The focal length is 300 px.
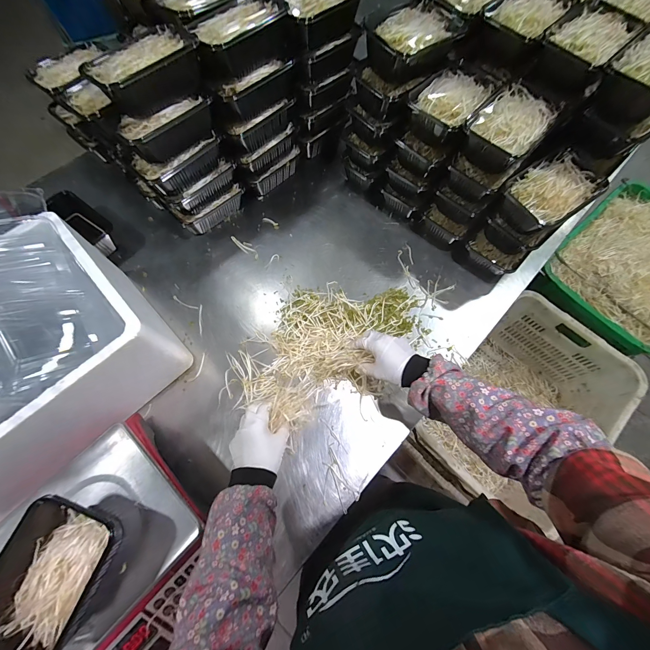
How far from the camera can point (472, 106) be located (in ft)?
1.808

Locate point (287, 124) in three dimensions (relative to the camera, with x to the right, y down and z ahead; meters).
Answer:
(-0.087, -0.463, 0.699)

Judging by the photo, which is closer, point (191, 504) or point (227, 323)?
point (191, 504)

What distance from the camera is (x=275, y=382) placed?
61.3 cm

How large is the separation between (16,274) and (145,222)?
0.346m

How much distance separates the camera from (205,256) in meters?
0.731

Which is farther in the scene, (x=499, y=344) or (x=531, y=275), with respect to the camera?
(x=499, y=344)

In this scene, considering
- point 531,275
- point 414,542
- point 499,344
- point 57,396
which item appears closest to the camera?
point 414,542

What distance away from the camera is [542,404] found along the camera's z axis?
1.094m

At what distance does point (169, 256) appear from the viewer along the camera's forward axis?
0.735 meters

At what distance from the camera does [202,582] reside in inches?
13.26

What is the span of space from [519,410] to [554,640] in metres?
0.228

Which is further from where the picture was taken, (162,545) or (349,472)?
(349,472)

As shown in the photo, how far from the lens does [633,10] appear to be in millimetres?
550

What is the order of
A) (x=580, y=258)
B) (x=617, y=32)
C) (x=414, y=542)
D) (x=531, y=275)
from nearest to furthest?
(x=414, y=542) → (x=617, y=32) → (x=531, y=275) → (x=580, y=258)

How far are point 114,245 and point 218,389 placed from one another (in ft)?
1.497

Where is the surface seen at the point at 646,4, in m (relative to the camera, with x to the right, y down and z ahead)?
(0.592, -0.590, 0.558)

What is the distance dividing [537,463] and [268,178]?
0.782 metres

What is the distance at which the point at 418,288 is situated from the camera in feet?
2.290

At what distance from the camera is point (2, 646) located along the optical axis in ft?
1.168

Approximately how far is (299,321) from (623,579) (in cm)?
54.5

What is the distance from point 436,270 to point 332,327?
0.943 ft

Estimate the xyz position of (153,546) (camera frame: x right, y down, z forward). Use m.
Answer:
(-0.240, 0.310, 0.424)
